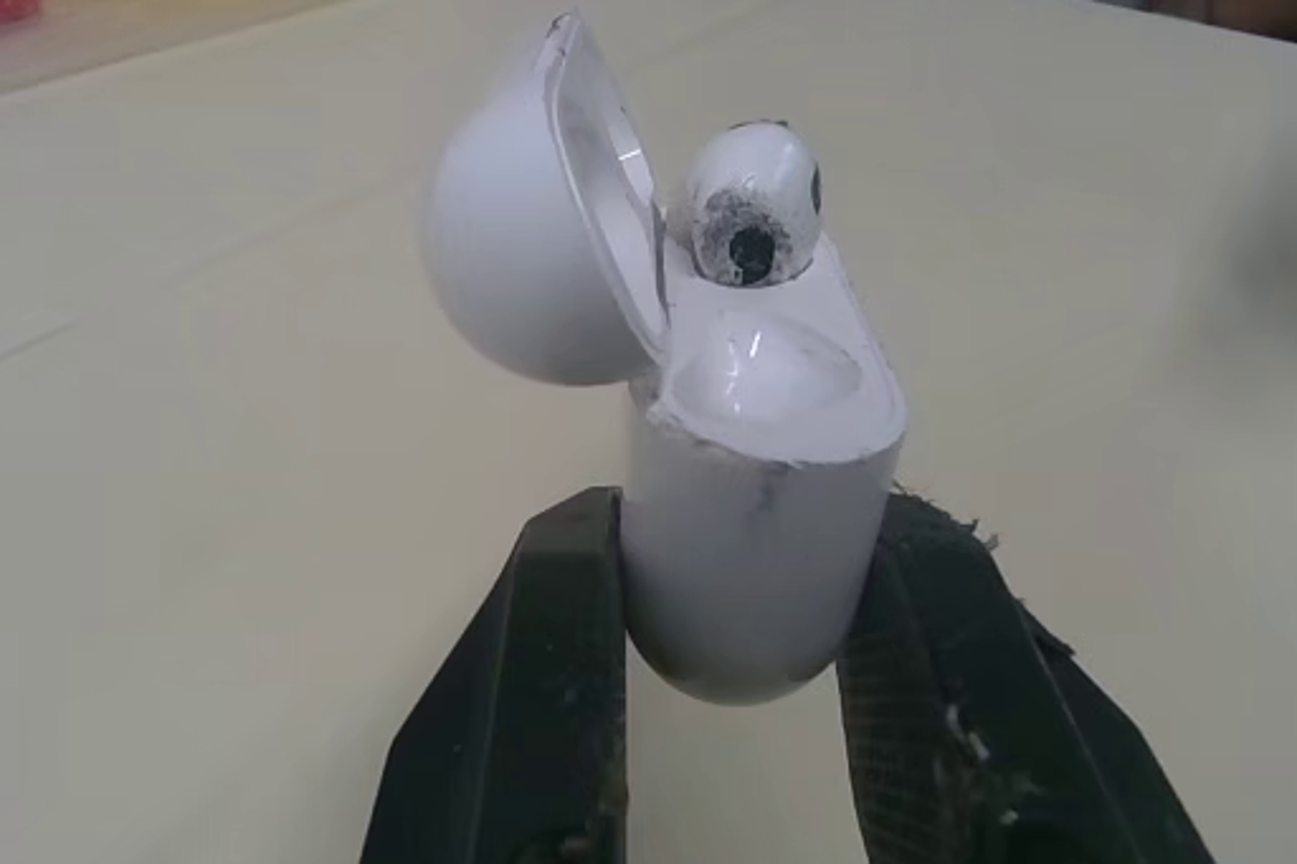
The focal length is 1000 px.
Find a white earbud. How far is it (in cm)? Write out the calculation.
Position in the image: (743, 214)
Edges: (744, 125), (744, 285)
Apparent size = 285 - 125 = 160 px
Real size: about 1.3 cm
Depth = focal length * real size / apparent size = 1000 * 1.3 / 160 = 8.1 cm
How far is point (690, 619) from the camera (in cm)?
7.5
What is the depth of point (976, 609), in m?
0.069
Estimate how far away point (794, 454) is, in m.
0.065
